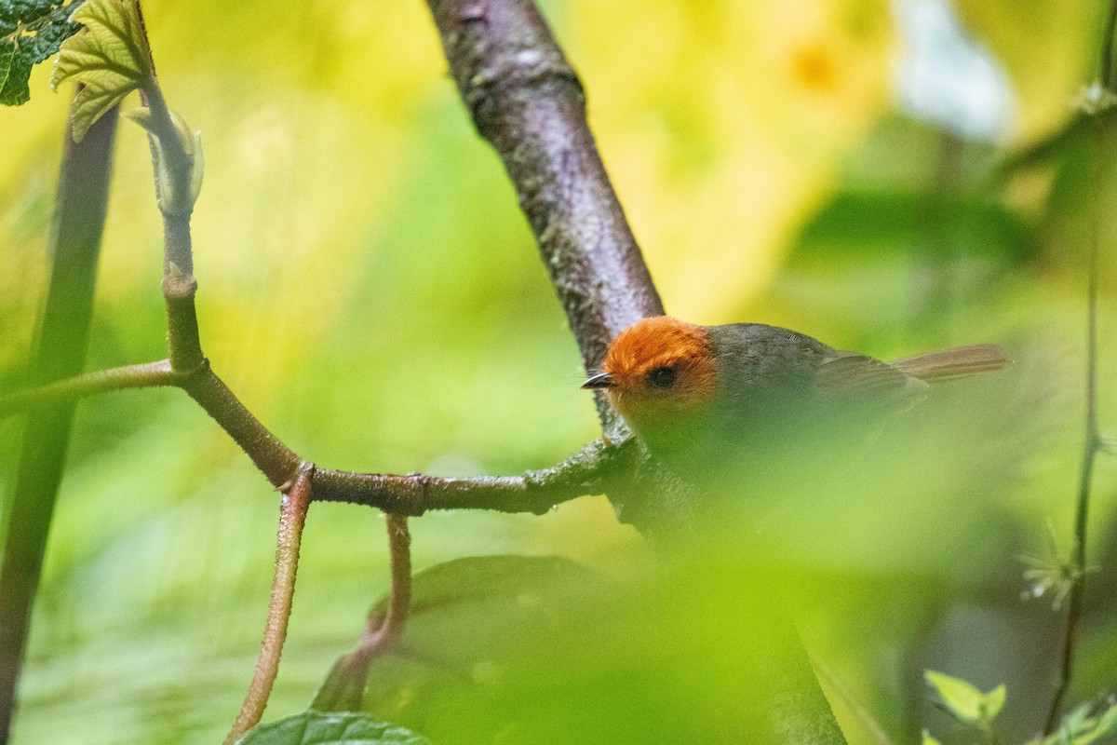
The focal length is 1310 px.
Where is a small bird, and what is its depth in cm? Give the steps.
Pixel: (753, 383)
Opposite edges: (582, 386), (1004, 363)
Apparent span = sqrt((1004 - 582)**2 + (386 - 363)**2) = 423 px
Real span ~ 9.5 cm
Depth = focal length * real span / apparent span = 1310 * 9.5 / 423 = 29.4 cm
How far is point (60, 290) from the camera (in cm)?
18.7
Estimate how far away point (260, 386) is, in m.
0.28
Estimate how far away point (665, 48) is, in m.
0.35
